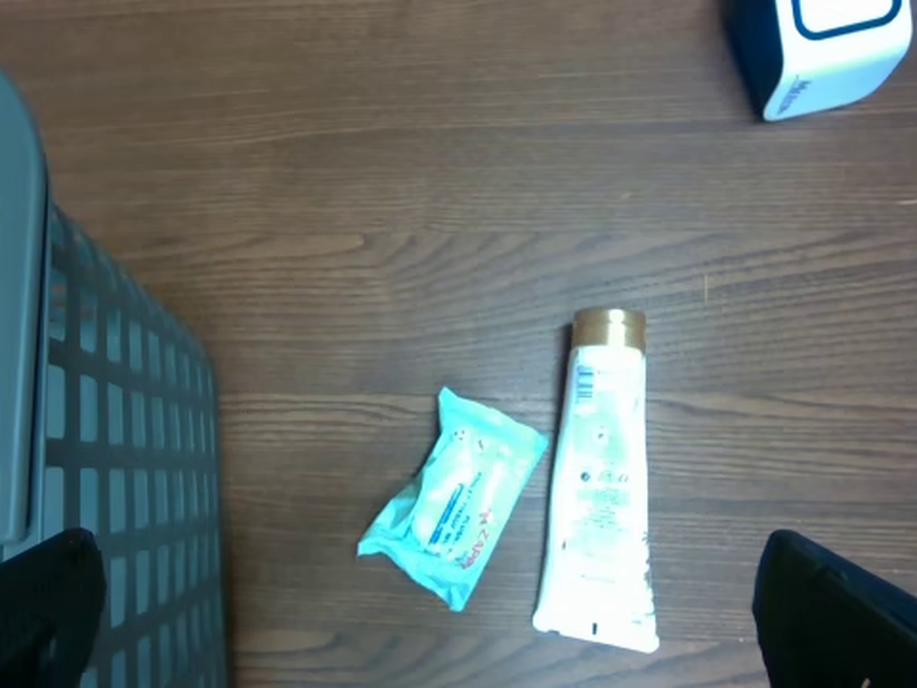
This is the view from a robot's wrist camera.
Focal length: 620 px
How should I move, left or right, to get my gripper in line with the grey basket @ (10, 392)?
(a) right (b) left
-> b
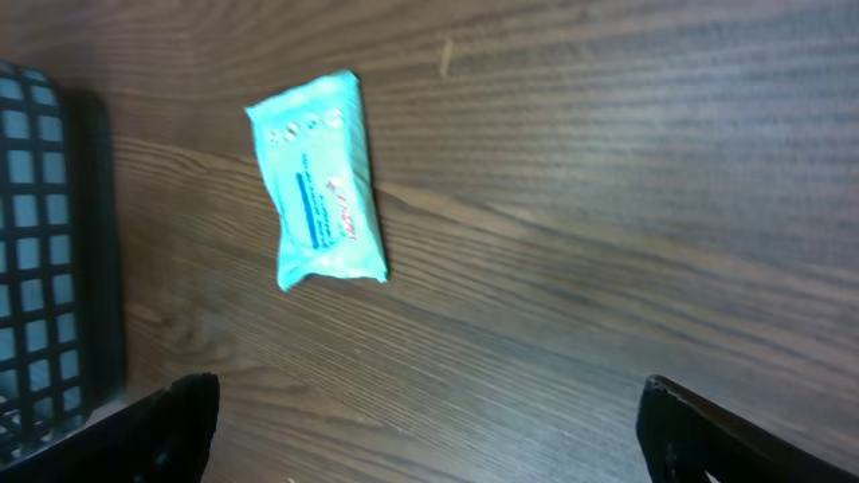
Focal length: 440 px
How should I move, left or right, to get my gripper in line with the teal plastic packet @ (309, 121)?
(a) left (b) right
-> a
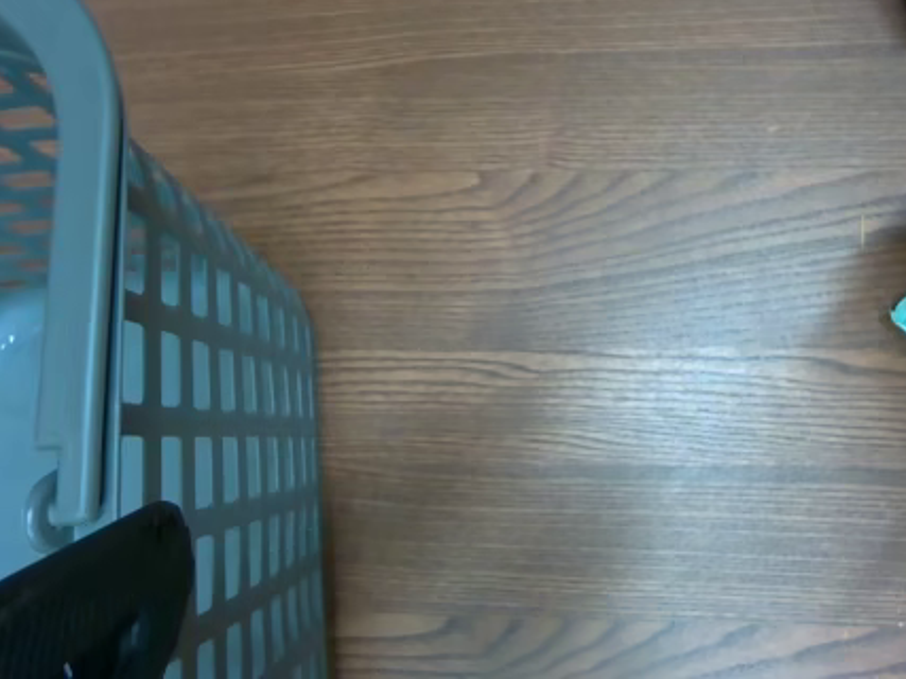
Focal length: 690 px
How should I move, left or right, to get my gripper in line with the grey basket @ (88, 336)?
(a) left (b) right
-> a
